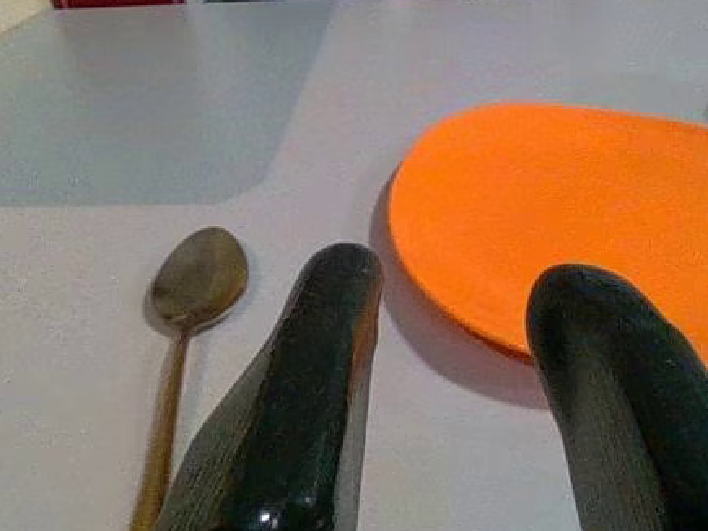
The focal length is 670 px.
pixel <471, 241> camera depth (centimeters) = 30
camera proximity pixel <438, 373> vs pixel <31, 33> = pixel <438, 373>
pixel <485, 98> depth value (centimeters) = 45
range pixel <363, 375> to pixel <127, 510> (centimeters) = 16
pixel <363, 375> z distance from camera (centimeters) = 8
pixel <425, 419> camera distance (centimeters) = 23
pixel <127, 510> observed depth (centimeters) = 21
